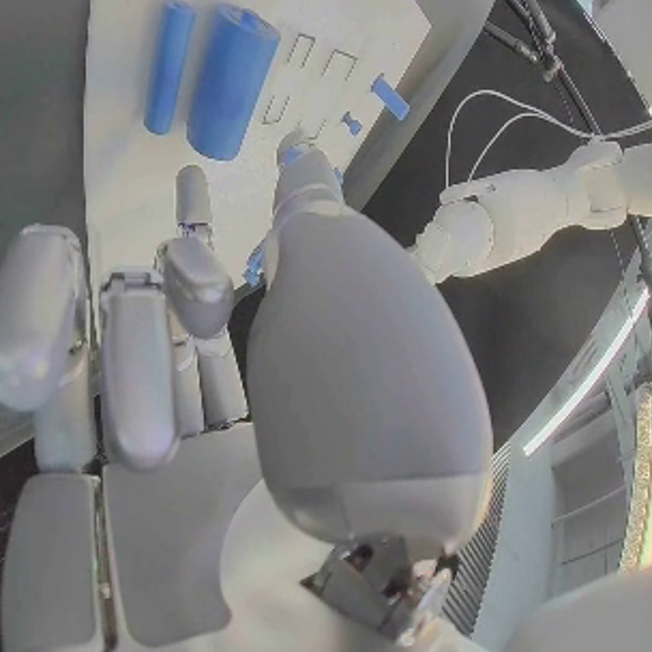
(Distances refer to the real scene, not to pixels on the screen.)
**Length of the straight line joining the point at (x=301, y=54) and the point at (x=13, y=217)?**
18.6 centimeters

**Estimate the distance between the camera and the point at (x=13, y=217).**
7.9 centimeters

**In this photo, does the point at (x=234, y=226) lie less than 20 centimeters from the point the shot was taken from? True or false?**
false

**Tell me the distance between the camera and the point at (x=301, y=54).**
15.2 centimeters

